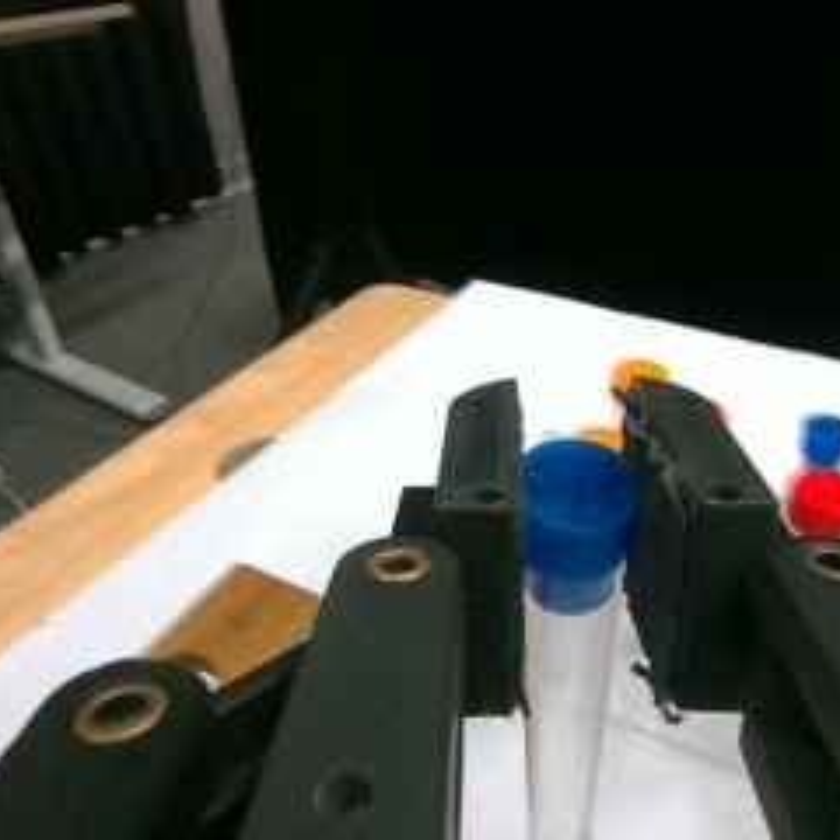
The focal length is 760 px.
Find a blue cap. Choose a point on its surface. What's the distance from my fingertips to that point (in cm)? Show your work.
Where the fingertips would meet: at (569, 464), depth ≈ 11.2 cm
Blue cap: at (579, 481), depth ≈ 9.2 cm
Forward = object depth - fingertip depth = 9.2 - 11.2 = -2.0 cm
Right of the fingertips ≈ -0.1 cm
Down from the fingertips ≈ 0.1 cm
Straight-line distance = √(forward² + right² + down²) = √((-2.0)² + (-0.1)² + 0.1²) = 2.0 cm
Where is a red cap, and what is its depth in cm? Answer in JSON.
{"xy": [827, 498], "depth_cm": 21.3}
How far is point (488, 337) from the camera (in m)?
0.546
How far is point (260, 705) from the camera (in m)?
0.067
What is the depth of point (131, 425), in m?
1.486
